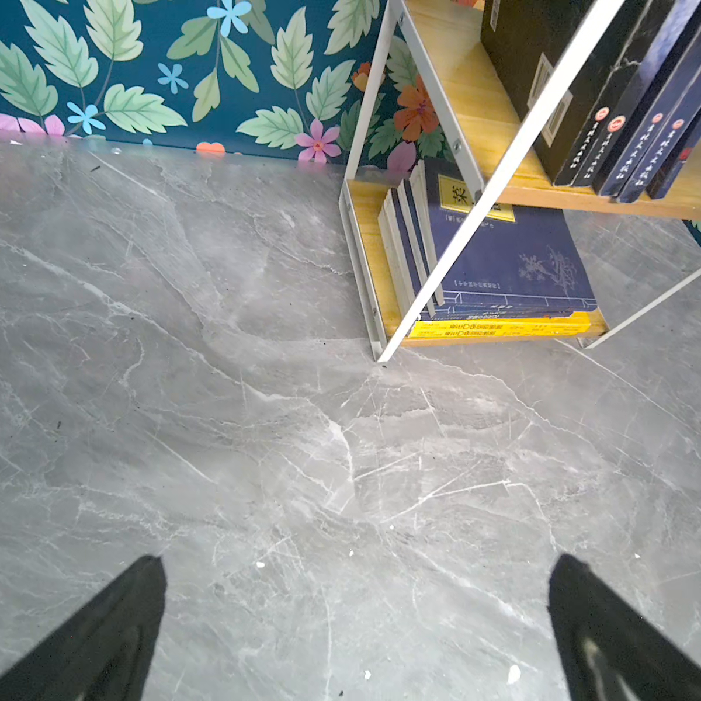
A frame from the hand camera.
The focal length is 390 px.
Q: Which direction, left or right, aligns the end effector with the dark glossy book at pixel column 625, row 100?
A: right
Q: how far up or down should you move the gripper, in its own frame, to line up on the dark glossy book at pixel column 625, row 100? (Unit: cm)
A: up 10.6
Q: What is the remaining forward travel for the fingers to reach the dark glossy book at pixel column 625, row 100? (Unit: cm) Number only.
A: 16.4
